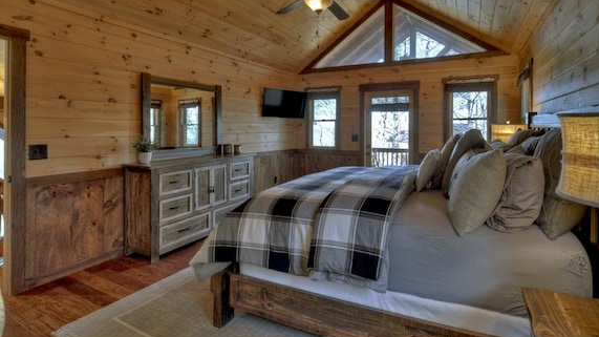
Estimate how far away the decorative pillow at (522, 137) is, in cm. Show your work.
Edges: (508, 144), (531, 128)
Real span: about 23.9 cm
Span in pixels = sqrt((531 - 508)^2 + (144 - 128)^2) = 28 px
Focal length: about 300 px
Depth = focal length * real span / span in pixels = 300 * 23.9 / 28 = 256.1 cm
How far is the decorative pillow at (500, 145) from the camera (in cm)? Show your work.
Edges: (488, 143), (512, 148)
Real span: about 20.6 cm
Span in pixels = sqrt((512 - 488)^2 + (148 - 143)^2) = 25 px
Depth = focal length * real span / span in pixels = 300 * 20.6 / 25 = 247.2 cm
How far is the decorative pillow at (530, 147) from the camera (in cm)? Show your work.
Edges: (538, 136), (529, 155)
Real span: about 14.3 cm
Span in pixels = sqrt((538 - 529)^2 + (155 - 136)^2) = 21 px
Depth = focal length * real span / span in pixels = 300 * 14.3 / 21 = 204.3 cm
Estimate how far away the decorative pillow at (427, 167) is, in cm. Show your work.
Edges: (434, 149), (417, 192)
Real span: about 35.5 cm
Span in pixels = sqrt((434 - 417)^2 + (192 - 149)^2) = 46 px
Depth = focal length * real span / span in pixels = 300 * 35.5 / 46 = 231.5 cm
